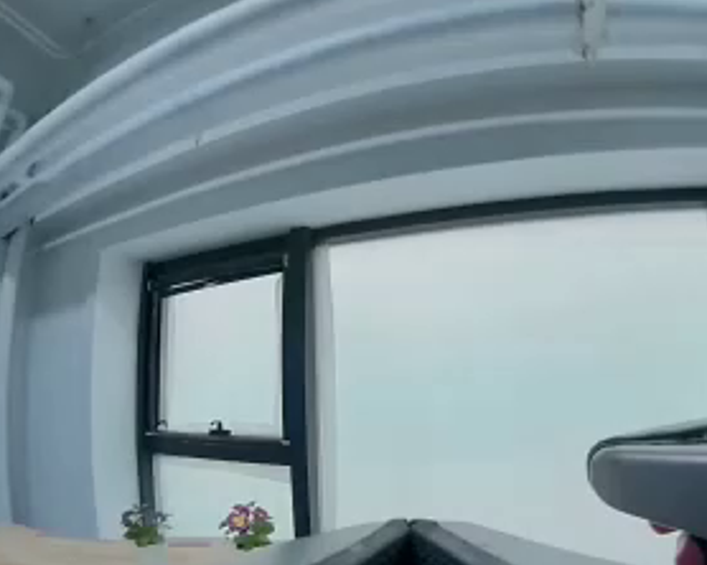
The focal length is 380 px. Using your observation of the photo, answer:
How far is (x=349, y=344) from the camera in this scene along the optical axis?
4.845 ft

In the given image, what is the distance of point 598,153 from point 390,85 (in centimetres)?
65.1

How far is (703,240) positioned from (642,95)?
1.853ft

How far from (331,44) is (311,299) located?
90.3cm

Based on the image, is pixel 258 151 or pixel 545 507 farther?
pixel 258 151

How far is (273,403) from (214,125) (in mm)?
1065

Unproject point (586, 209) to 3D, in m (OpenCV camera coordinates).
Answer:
(0.815, -0.279, 1.222)

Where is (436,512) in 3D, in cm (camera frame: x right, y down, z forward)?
(28.4, 81.9, 119.0)

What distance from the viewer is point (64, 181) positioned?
4.843 ft

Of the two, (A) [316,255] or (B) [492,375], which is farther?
(A) [316,255]

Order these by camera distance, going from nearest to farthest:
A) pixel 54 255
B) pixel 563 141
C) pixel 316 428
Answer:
pixel 563 141 < pixel 316 428 < pixel 54 255

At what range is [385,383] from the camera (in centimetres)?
138.3

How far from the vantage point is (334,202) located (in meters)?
1.373

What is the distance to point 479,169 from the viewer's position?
1.133 m

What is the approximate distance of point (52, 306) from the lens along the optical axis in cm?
183.2

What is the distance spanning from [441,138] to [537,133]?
0.977 feet

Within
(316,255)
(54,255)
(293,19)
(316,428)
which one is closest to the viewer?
(293,19)

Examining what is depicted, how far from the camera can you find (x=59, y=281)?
184.7 centimetres

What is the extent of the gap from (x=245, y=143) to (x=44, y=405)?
1675mm

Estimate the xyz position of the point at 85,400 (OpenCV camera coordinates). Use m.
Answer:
(-1.237, 0.498, 1.536)

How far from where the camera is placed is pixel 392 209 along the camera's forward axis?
1.441 m

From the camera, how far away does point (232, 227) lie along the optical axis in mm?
1581

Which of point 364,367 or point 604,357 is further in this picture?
point 364,367
